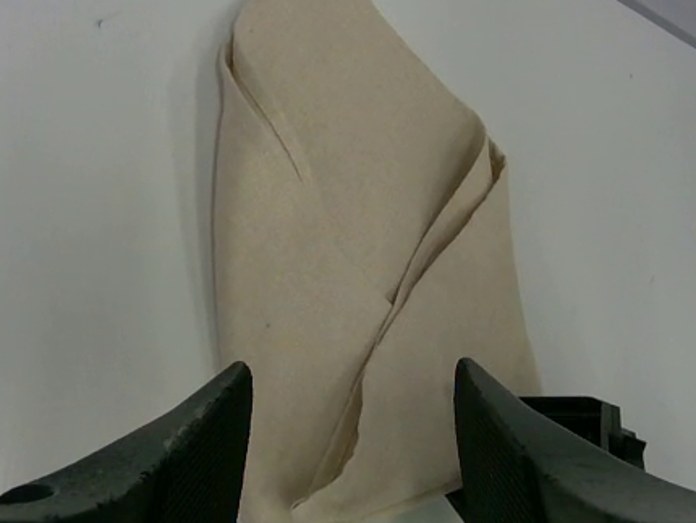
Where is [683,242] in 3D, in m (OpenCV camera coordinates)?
(0.333, -0.019, 0.624)

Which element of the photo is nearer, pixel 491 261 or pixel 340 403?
pixel 340 403

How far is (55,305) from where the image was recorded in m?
0.29

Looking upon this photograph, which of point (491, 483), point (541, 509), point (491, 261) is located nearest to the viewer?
point (541, 509)

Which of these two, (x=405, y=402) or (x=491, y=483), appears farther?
(x=405, y=402)

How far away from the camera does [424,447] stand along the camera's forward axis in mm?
386

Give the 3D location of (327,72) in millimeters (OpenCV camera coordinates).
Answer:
(-13, -120, 409)

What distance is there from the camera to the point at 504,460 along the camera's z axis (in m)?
0.10

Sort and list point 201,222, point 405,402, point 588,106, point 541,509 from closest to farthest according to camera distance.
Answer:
point 541,509 < point 201,222 < point 405,402 < point 588,106

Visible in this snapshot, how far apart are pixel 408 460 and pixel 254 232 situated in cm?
16.3

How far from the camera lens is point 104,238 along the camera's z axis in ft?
1.02

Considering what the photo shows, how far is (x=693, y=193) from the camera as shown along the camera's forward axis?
25.74 inches

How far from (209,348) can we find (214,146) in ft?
0.37

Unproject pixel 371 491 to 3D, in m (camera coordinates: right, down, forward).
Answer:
(0.013, 0.131, 0.356)

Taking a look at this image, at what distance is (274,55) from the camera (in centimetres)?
38.7

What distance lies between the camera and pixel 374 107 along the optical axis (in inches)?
16.75

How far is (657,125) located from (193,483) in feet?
2.17

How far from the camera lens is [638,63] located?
64.2 centimetres

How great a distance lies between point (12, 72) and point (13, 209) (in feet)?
0.22

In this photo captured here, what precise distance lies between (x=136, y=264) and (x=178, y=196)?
0.04m

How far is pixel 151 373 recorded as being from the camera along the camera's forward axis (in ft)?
1.01

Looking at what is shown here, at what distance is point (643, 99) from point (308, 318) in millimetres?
460

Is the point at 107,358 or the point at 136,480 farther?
the point at 107,358
